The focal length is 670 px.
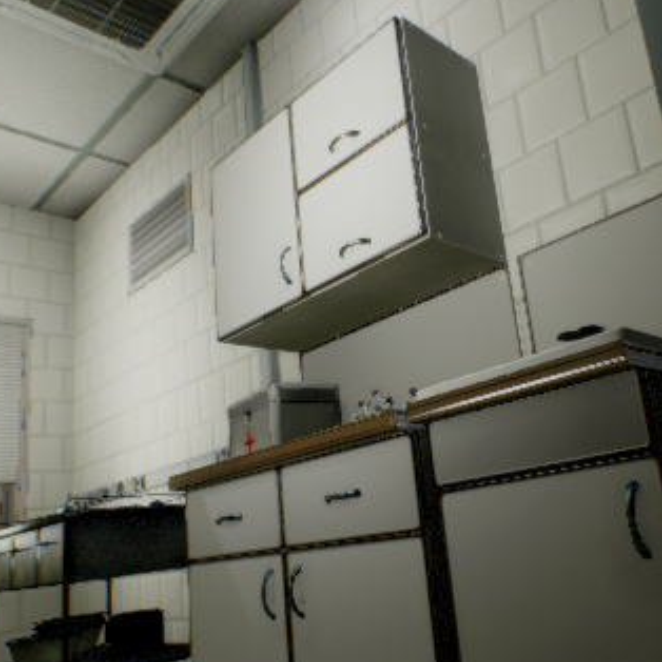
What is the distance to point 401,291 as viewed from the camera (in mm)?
2491

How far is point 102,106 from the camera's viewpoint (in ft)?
14.2

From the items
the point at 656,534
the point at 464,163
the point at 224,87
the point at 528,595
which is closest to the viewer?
the point at 656,534

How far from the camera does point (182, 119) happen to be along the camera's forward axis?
4.44 metres

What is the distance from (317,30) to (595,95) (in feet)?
5.68

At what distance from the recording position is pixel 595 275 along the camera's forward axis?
199 cm

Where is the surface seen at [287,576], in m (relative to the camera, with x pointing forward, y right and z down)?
(2.08, -0.12, 0.75)

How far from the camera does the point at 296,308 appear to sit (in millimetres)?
2589

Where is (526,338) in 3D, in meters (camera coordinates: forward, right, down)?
(2.18, 0.66, 0.03)

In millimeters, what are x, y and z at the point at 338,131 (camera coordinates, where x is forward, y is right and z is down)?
(2439, 46, -700)

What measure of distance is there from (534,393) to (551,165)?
1.07 m

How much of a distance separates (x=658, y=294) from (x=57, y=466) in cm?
442

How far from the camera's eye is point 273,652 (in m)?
2.09

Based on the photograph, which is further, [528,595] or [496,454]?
[496,454]

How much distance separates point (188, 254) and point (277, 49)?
125 cm

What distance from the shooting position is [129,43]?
12.2 ft

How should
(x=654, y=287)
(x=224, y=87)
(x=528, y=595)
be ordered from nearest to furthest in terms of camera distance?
(x=528, y=595) < (x=654, y=287) < (x=224, y=87)

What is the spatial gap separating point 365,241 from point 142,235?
9.13ft

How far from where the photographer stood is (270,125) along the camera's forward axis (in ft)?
9.19

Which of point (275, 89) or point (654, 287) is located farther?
point (275, 89)

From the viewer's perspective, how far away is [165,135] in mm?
4602

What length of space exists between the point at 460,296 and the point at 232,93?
219 centimetres
